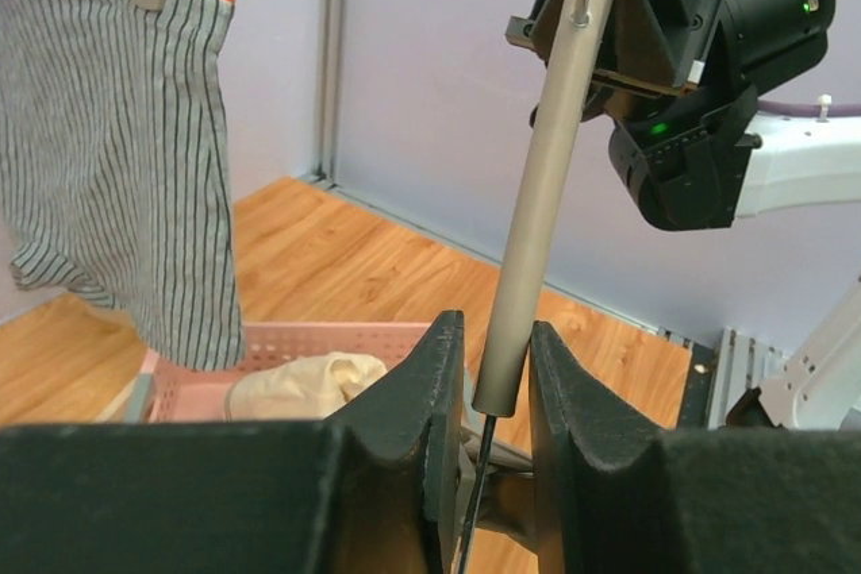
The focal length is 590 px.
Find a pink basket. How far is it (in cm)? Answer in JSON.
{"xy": [183, 392], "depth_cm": 59.3}
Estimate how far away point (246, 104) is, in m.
0.821
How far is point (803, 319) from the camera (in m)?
0.841
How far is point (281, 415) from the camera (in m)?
0.536
